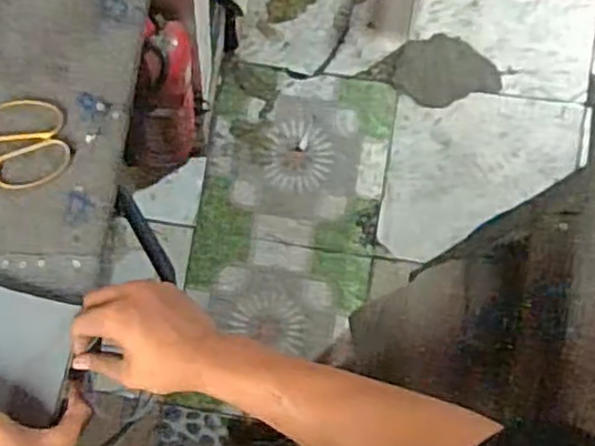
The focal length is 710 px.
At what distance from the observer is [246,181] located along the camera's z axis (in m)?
1.584

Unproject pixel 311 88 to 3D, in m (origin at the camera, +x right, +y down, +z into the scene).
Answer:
(0.014, -0.294, 1.659)

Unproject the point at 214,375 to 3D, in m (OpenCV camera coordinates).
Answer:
(-0.067, 0.121, 0.546)

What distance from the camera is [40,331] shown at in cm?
63.3

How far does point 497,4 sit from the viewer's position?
170.5 cm

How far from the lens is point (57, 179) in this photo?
662 mm

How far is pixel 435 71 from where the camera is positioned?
65.66 inches

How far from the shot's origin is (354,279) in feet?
5.192

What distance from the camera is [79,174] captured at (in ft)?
2.184

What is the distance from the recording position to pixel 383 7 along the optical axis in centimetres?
168.8

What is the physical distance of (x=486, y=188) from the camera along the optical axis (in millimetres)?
1643

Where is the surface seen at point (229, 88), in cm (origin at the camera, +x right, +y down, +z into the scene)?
(-16.5, -29.5, 161.9)
